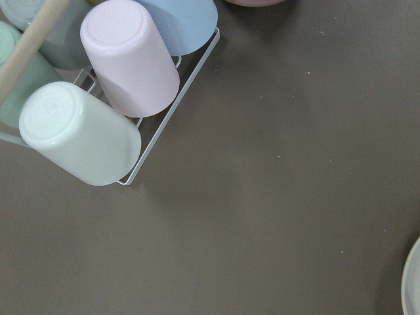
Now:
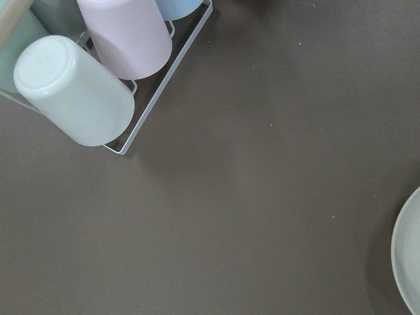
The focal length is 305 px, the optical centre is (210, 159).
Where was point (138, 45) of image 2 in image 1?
[145, 87]
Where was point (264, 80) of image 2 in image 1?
[272, 110]
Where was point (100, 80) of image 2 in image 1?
[106, 125]
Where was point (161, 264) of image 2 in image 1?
[167, 298]
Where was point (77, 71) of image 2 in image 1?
[84, 120]
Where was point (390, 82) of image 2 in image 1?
[400, 113]
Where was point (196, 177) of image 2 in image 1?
[203, 209]
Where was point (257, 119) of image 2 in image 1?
[265, 151]
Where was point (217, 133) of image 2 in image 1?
[224, 164]
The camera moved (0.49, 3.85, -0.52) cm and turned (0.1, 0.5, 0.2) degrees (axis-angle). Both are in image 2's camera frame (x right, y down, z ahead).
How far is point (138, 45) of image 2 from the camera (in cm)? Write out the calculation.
Match in image 1: (145, 87)
Lens distortion: small
With the camera's turn undone = (145, 87) rotated by (-0.1, -0.5, -0.2) degrees = (142, 88)
Shift in y = 88 - 45 = 43 px
Pixels from centre = 88 - 159 = -71 px
Depth = (focal length · move down - pixels from centre · move ahead) / shift = (305 · 3.85 - (-71) · (-0.52)) / 43 = (1174.25 - 36.92) / 43 = 1137.33 / 43 = 26.4 cm
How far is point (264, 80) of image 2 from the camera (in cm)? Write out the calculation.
Match in image 1: (272, 110)
Lens distortion: small
With the camera's turn undone = (272, 110) rotated by (-0.1, -0.5, -0.2) degrees = (269, 110)
Shift in y = 110 - 80 = 30 px
Pixels from centre = 110 - 159 = -49 px
Depth = (focal length · move down - pixels from centre · move ahead) / shift = (305 · 3.85 - (-49) · (-0.52)) / 30 = (1174.25 - 25.48) / 30 = 1148.77 / 30 = 38.3 cm
